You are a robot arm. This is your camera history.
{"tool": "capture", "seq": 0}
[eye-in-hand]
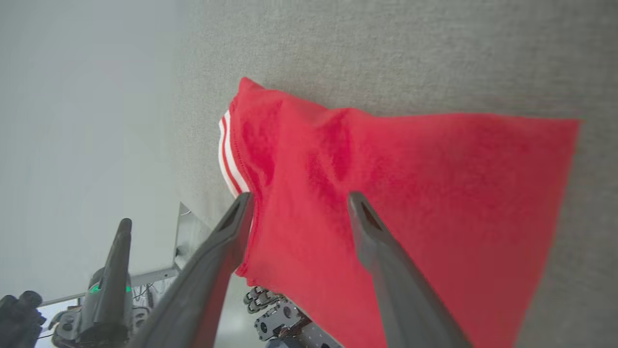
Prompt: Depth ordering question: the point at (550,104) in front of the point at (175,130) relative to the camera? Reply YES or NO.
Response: YES.

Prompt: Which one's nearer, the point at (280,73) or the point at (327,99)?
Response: The point at (327,99).

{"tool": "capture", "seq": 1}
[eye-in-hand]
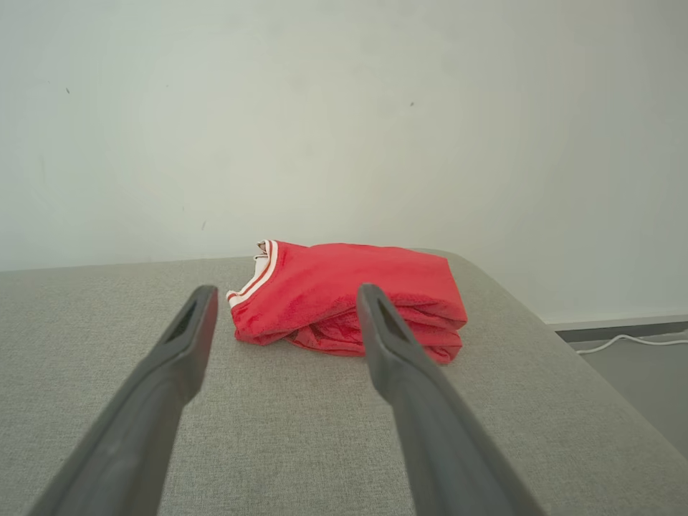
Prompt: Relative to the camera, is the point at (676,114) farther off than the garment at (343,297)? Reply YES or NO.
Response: YES.

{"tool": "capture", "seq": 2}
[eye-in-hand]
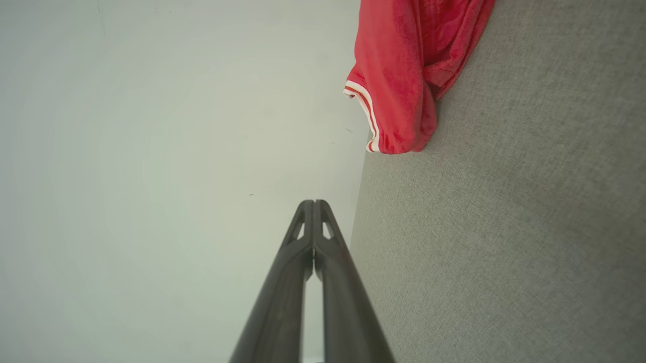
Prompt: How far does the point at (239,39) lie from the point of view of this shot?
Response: 0.471 meters.

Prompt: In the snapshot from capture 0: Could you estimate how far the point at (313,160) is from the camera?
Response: 0.131 meters.

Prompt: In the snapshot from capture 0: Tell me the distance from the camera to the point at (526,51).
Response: 0.093 meters.

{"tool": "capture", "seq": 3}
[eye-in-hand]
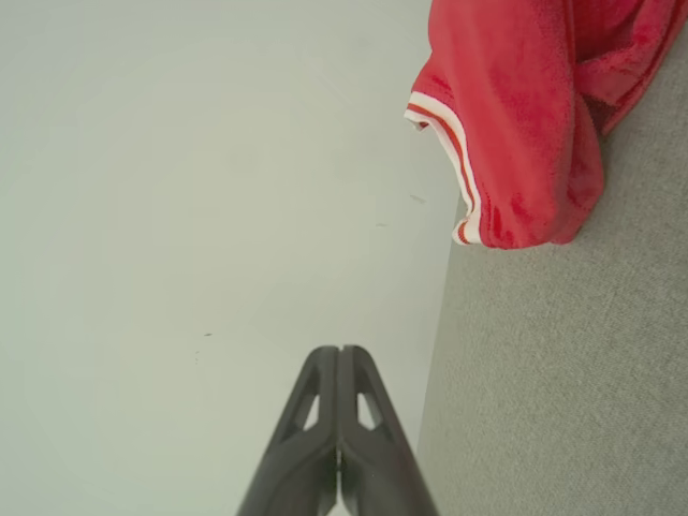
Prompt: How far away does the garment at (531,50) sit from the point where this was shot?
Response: 0.167 meters.

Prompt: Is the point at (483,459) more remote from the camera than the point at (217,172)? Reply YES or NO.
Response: NO.

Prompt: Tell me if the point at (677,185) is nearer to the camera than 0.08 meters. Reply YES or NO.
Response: NO.

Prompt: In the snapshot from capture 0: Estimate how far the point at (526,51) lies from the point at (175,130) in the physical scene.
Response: 0.418 meters.

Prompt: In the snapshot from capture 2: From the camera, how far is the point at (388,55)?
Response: 0.166 meters.

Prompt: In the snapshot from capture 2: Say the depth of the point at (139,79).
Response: 0.479 meters.

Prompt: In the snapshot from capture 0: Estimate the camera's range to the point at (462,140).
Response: 0.093 meters.

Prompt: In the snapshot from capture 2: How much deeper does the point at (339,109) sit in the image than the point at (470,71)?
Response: 0.383 meters.

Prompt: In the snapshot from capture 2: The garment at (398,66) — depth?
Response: 0.166 meters.

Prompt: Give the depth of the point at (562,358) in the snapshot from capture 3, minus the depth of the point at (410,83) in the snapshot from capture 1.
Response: -0.369 meters.

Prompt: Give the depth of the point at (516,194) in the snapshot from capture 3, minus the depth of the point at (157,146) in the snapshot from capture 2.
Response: -0.354 meters.

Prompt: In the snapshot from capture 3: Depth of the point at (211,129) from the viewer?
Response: 0.540 meters.

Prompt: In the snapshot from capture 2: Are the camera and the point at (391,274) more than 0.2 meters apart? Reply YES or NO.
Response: YES.

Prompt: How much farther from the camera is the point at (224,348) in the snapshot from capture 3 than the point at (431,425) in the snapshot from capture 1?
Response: 0.565 meters.

